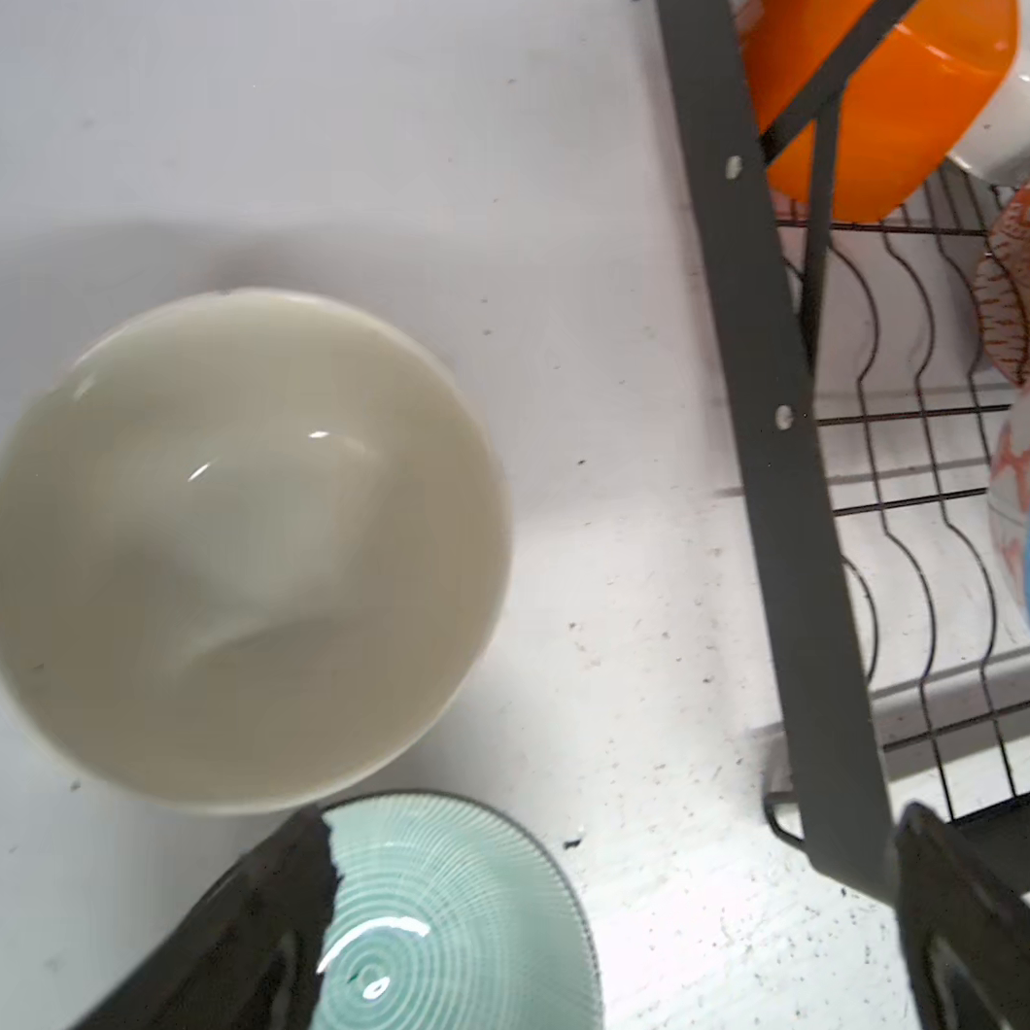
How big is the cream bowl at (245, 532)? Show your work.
Physical size ≈ 11.1 cm
Edge pixels: (65, 375), (423, 732)
Size in the image = √((423 - 65)² + (732 - 375)²) = 506 px
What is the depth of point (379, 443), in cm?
20.4
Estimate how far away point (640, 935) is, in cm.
23.6
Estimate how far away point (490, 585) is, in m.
0.17
